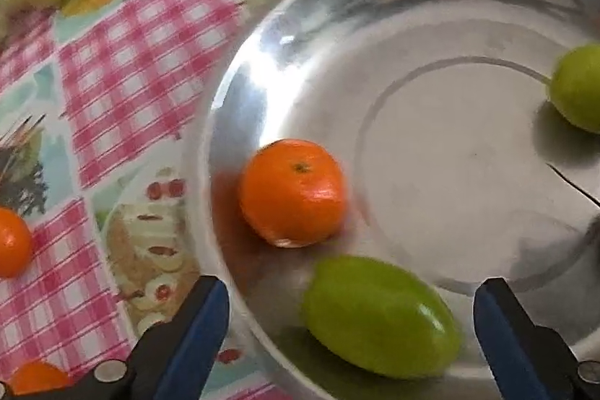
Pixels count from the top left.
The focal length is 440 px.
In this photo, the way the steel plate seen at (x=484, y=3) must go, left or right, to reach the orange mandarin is left.
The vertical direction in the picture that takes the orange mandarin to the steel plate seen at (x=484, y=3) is up.
